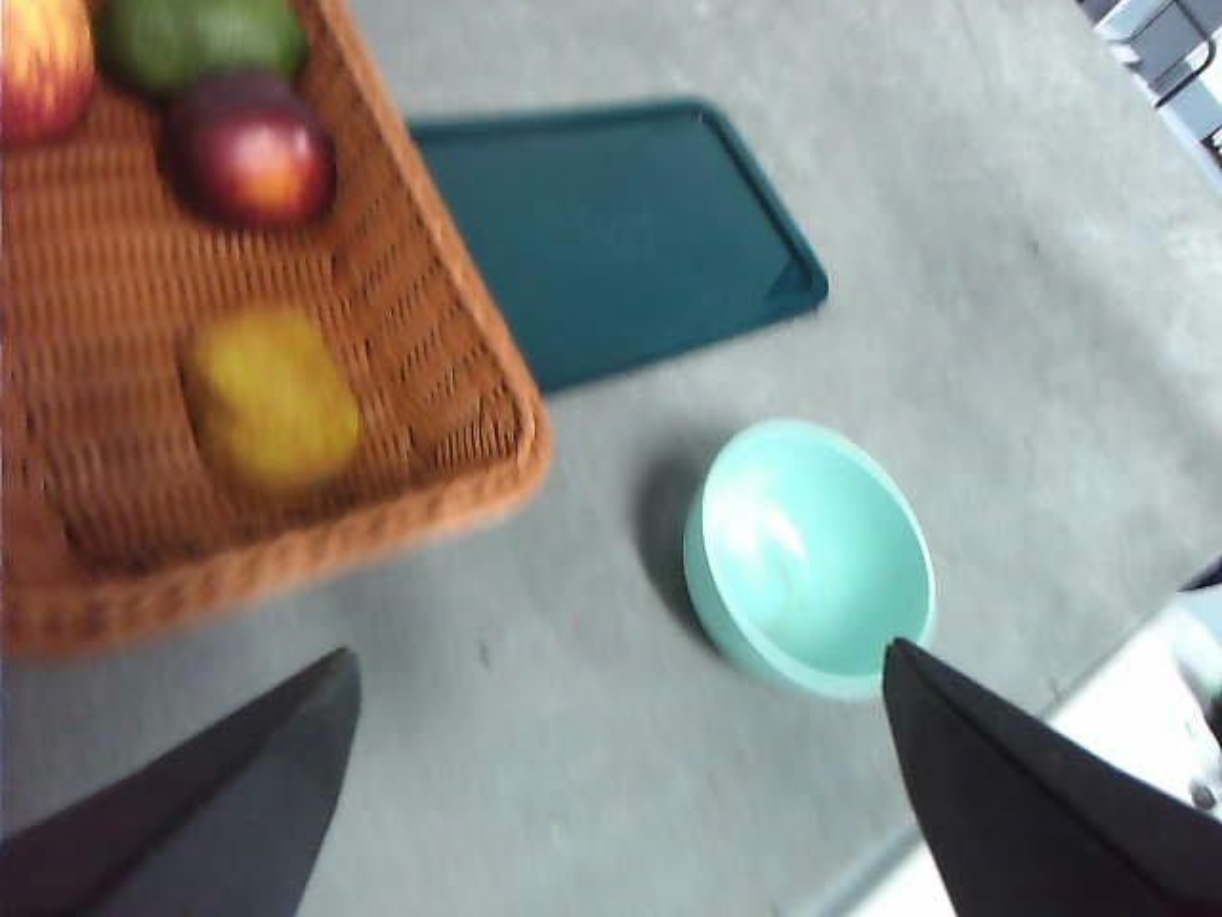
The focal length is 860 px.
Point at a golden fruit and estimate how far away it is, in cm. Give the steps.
Pixel: (272, 400)
Edge pixels: (231, 314), (305, 487)
Size in pixels = sqrt((305 - 231)^2 + (487 - 314)^2) = 188 px
Actual size: about 6.6 cm
Depth = focal length * actual size / size in pixels = 860 * 6.6 / 188 = 30.2 cm
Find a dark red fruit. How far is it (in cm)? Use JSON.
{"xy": [251, 155], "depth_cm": 33.7}
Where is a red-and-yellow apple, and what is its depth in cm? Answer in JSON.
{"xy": [39, 65], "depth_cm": 31.5}
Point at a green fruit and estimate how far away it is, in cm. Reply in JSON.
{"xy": [203, 33], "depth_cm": 35.4}
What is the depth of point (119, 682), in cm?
29.5
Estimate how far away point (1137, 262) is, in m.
0.736
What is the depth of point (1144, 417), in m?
0.634
